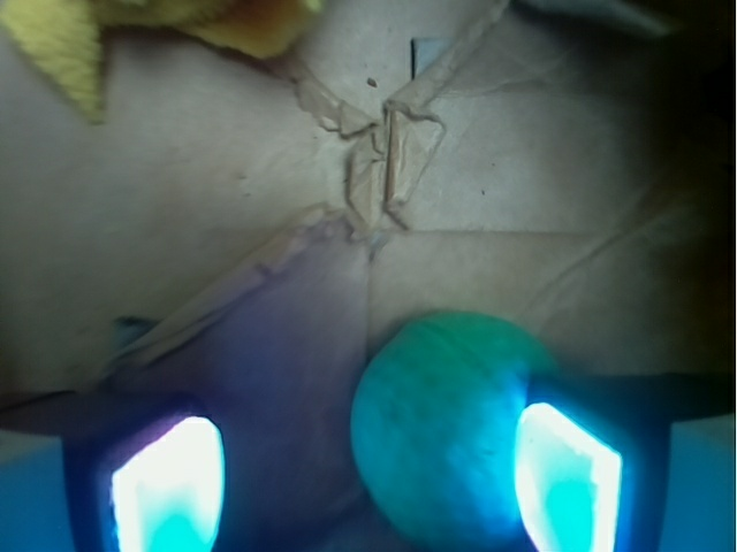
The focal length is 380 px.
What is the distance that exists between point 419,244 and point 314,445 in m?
0.05

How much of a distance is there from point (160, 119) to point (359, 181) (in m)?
0.04

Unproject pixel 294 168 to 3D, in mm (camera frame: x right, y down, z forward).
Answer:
(-11, -22, 73)

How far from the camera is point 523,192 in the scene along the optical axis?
7.7 cm

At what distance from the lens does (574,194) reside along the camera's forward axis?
0.254 feet

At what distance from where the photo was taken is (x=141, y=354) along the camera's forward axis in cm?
7.3

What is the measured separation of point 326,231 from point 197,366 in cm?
3.7

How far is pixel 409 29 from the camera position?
7.1 cm

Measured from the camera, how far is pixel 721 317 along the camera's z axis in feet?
0.26

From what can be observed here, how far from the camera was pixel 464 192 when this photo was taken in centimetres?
7.6

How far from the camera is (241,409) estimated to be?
0.08 m

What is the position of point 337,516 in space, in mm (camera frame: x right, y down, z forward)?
(-3, 53, 83)

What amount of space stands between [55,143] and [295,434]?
73mm

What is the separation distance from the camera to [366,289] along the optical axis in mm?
77

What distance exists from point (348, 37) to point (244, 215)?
0.129 ft

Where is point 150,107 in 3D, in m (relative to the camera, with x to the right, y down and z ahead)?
(-0.036, -0.032, 0.067)

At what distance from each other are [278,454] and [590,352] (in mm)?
72

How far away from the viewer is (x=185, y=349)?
7.4 centimetres
